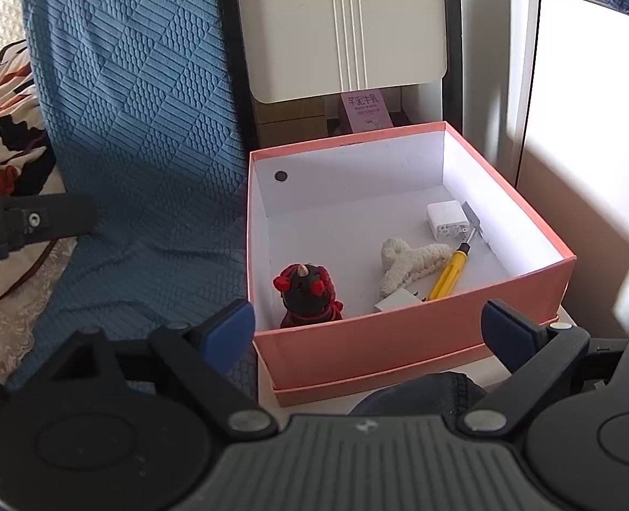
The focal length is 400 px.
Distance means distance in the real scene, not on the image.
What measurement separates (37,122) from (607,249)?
0.958 meters

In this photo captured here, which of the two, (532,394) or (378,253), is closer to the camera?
(532,394)

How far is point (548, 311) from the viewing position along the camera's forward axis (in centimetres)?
36.3

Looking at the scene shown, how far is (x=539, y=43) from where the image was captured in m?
0.464

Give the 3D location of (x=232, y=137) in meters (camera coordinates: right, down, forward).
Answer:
(-0.121, -0.166, 0.554)

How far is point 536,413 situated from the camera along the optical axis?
0.194 ft

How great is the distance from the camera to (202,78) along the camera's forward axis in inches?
19.50

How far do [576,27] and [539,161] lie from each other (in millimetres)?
226

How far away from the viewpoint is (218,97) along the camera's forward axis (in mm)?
514

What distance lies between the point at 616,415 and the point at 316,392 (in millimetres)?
349

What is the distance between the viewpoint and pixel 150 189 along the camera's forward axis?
23.50 inches

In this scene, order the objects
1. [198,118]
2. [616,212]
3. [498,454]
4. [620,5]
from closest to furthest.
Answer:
[498,454]
[620,5]
[616,212]
[198,118]

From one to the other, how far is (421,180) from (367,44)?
22.9cm

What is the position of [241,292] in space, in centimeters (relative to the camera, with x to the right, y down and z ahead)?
(-9.7, 4.9, 52.6)

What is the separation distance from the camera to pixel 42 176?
1.866ft

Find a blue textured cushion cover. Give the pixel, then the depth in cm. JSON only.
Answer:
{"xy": [134, 90], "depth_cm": 49.8}

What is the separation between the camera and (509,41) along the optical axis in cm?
52.4

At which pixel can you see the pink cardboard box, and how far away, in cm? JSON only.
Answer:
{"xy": [416, 345], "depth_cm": 35.2}

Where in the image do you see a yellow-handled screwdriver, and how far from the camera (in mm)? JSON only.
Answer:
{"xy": [446, 277], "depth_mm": 466}

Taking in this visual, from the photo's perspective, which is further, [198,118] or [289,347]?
[198,118]
